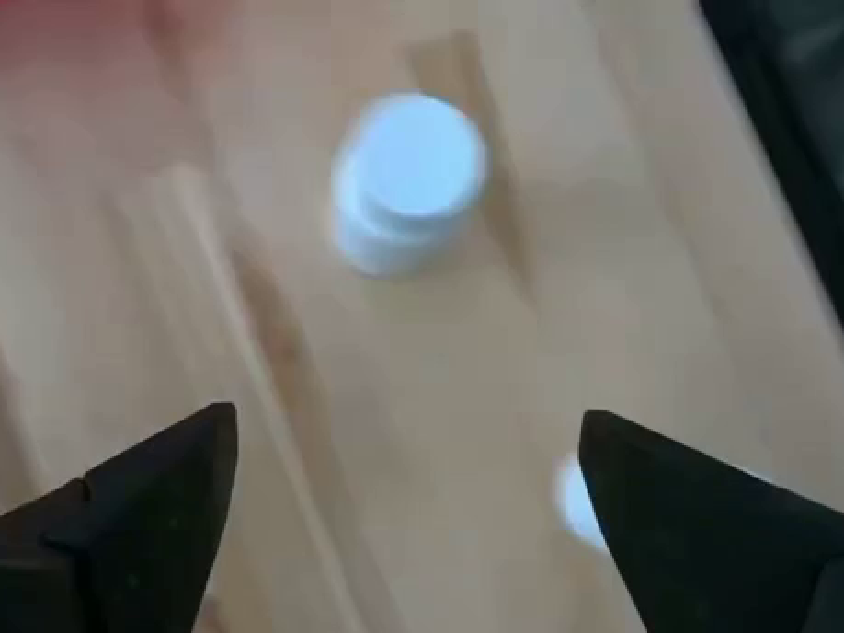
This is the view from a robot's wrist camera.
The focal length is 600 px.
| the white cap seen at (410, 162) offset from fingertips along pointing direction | 3 in |
